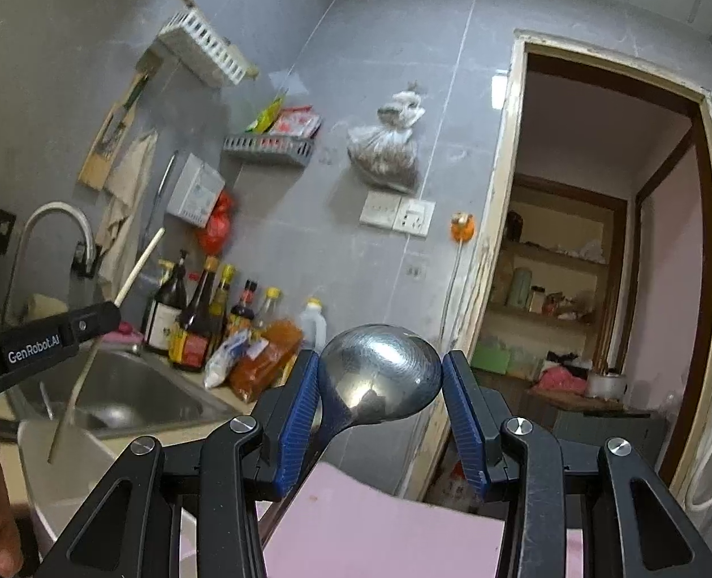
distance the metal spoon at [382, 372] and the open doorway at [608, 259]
2.22 m.
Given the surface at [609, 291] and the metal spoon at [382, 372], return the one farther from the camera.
The surface at [609, 291].
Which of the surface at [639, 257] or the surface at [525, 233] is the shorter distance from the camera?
The surface at [639, 257].
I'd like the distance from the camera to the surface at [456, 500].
1.43 m.
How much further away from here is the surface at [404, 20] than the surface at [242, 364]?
0.23 m.
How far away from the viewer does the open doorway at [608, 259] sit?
1.71 m.
